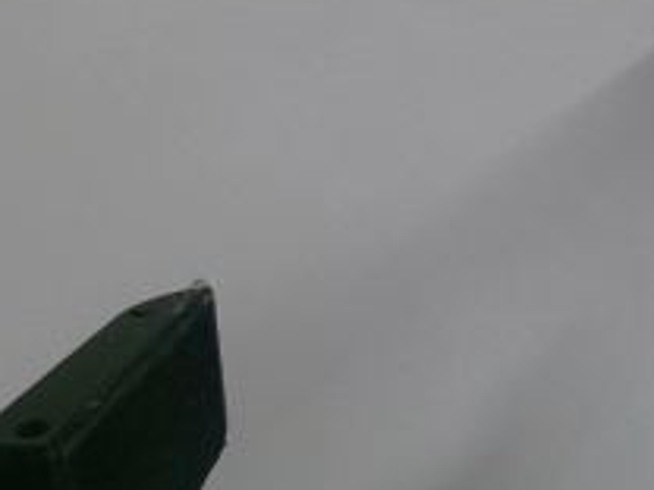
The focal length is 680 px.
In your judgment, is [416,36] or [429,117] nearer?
[429,117]

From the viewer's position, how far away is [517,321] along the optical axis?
0.181 m

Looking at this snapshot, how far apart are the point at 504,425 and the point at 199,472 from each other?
0.092 meters

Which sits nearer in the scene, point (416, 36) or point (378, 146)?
point (378, 146)

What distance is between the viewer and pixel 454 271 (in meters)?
0.196

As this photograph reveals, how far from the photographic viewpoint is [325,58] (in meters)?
0.279

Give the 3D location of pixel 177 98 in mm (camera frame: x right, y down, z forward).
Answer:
(-54, -55, 272)

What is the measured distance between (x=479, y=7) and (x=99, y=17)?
0.544ft

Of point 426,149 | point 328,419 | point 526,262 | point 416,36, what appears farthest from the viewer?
point 416,36

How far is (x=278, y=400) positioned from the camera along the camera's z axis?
177 millimetres

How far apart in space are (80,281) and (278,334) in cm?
6.5

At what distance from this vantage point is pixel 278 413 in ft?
0.574

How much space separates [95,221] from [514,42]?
0.170 m

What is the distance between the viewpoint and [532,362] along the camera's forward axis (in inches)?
6.77

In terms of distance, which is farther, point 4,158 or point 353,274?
point 4,158

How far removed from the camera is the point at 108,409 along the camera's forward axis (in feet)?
0.241

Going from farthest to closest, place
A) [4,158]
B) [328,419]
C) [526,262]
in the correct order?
[4,158], [526,262], [328,419]

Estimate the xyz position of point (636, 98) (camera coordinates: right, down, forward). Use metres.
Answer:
(0.113, -0.054, 0.237)

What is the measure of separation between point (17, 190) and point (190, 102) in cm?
6.7

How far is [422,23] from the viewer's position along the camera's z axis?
288mm

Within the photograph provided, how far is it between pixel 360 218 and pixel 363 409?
0.221 ft

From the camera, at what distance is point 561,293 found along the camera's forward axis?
185 millimetres

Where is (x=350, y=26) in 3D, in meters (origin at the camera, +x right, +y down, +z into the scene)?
(0.011, -0.091, 0.293)
